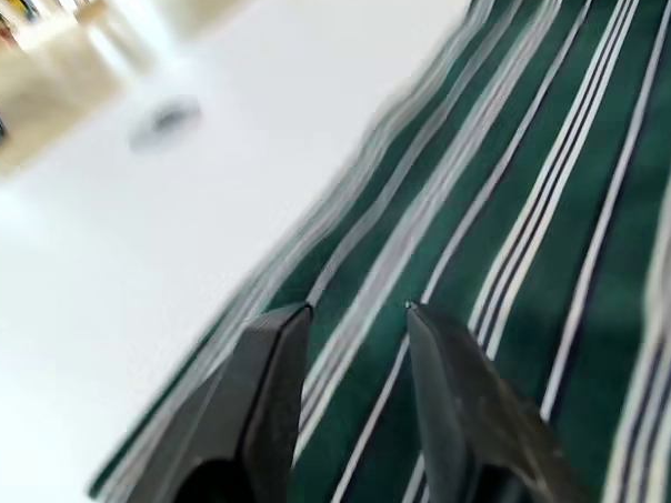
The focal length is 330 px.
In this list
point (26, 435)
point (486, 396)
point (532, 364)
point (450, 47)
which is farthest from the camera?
point (450, 47)

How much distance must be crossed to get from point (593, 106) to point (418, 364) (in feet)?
0.580

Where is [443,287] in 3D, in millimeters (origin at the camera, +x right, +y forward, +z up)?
(45, 138, -15)

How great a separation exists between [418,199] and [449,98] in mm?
84

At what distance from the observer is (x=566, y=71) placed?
19.5 cm

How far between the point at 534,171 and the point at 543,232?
0.123 ft

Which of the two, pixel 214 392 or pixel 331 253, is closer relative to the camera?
pixel 214 392

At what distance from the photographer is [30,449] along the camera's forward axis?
0.149 metres

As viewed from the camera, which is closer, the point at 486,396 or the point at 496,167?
the point at 486,396

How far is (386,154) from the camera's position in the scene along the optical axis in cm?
19.9

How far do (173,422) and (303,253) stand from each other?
0.119 meters

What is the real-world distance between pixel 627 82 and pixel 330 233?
0.567 feet

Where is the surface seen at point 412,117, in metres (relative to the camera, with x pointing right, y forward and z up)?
(0.048, 0.213, 0.082)

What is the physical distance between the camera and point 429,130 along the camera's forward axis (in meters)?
0.201

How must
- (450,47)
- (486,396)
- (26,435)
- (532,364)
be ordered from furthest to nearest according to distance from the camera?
(450,47) → (26,435) → (532,364) → (486,396)

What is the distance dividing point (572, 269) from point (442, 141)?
100 millimetres

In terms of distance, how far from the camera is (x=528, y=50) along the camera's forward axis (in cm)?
21.8

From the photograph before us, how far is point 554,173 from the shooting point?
0.506 feet

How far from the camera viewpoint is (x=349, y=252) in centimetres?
16.4

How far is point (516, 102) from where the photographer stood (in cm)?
19.2

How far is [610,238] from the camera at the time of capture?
0.418ft

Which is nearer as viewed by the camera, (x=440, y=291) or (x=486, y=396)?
(x=486, y=396)

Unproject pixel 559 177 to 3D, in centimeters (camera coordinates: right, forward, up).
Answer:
(10.2, 15.3, 3.4)
